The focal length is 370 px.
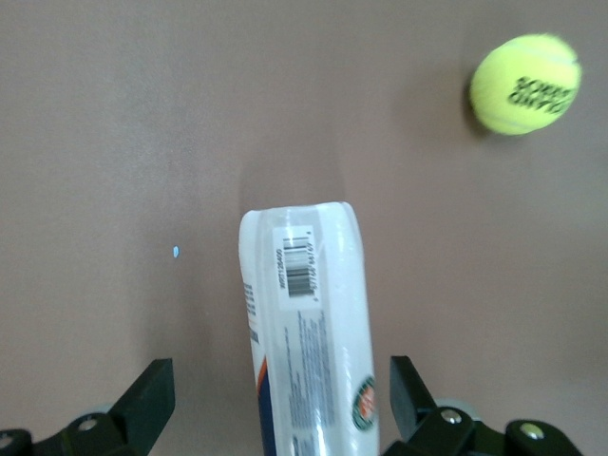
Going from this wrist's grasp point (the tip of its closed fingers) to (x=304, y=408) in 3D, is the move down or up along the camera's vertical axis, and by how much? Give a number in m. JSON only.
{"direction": "down", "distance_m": 0.037}

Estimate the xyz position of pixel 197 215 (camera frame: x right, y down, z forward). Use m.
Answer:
(-0.073, -0.010, 0.246)

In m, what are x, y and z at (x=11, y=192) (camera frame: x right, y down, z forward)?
(-0.176, -0.022, 0.218)

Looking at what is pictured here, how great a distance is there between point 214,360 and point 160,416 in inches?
4.74

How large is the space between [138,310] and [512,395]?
316mm

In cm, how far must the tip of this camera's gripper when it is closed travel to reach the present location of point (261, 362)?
4.9

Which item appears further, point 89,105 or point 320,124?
point 320,124

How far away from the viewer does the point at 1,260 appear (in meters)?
0.22

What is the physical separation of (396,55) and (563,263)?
23.8cm

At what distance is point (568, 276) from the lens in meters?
0.33

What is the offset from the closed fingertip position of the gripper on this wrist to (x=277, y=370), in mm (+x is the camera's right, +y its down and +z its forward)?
(-5, 17, 37)

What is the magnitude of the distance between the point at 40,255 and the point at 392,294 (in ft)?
0.79

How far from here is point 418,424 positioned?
0.370ft

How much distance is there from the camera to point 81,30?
224mm

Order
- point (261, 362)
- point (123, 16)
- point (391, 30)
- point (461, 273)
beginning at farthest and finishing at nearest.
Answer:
point (461, 273), point (391, 30), point (123, 16), point (261, 362)

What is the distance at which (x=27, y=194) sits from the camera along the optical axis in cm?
22.0

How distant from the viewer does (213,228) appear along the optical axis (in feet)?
0.82

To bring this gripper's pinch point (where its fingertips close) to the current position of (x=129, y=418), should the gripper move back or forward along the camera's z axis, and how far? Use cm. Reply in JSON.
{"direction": "back", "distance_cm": 5.1}

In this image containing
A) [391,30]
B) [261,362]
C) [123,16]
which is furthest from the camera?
[391,30]

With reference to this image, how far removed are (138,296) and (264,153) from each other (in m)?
0.13

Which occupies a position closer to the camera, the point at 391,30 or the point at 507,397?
the point at 391,30

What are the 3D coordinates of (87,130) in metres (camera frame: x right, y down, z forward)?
(-0.136, -0.062, 0.227)

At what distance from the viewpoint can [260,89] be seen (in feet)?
0.83

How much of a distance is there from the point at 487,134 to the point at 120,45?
0.921 feet

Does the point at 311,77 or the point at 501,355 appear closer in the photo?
the point at 311,77

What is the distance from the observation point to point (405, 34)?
28.1 cm

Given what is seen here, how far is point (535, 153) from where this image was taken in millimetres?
317
